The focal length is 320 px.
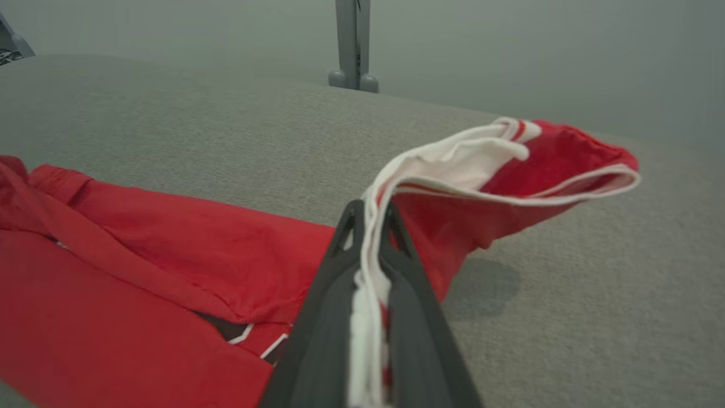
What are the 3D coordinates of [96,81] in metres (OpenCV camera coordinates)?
(-0.341, -0.157, 0.397)

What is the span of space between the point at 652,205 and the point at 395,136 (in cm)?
23.4

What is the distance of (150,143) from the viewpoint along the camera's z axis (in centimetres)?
29.5

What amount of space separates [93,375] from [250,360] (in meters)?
0.075

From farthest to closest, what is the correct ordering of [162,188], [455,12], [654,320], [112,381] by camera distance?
[455,12] → [162,188] → [654,320] → [112,381]

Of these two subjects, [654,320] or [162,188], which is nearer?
[654,320]

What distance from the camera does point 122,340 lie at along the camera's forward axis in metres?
0.164

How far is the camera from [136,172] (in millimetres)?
268

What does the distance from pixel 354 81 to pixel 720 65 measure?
0.625 meters

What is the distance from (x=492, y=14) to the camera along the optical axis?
0.494 m

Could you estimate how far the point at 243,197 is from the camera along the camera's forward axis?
0.812 feet

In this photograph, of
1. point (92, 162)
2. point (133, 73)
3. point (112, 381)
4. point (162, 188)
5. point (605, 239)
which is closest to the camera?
point (112, 381)

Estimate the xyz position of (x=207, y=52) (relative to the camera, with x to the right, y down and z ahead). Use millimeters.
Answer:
(-360, -352, 720)

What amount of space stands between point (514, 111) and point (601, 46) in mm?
168

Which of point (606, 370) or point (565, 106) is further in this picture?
point (565, 106)

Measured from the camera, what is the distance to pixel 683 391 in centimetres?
16.2

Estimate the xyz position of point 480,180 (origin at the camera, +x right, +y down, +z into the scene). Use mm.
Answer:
(46, -9, 121)

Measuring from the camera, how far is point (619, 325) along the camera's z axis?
18.5 cm

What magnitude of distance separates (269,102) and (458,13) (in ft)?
1.216

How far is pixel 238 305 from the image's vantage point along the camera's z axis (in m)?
0.183

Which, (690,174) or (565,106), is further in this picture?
(565,106)

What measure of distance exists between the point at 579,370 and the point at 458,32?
53.7cm

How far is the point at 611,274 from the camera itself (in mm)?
207
